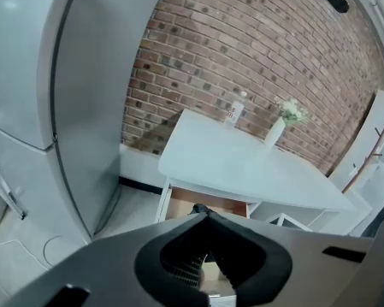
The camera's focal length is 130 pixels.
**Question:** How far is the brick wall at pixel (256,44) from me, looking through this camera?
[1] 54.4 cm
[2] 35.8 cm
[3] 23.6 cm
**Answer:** [1] 54.4 cm

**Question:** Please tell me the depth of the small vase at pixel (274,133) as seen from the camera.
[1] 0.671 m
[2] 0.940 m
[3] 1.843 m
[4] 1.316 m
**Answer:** [1] 0.671 m

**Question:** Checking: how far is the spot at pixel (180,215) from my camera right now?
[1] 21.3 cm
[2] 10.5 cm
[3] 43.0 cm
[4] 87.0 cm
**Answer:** [3] 43.0 cm

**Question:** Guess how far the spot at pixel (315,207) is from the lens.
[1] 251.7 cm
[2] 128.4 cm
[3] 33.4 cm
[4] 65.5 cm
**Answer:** [3] 33.4 cm

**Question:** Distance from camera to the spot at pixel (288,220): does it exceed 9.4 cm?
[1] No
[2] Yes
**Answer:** [2] Yes

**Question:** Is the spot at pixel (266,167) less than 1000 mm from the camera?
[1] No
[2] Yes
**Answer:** [2] Yes

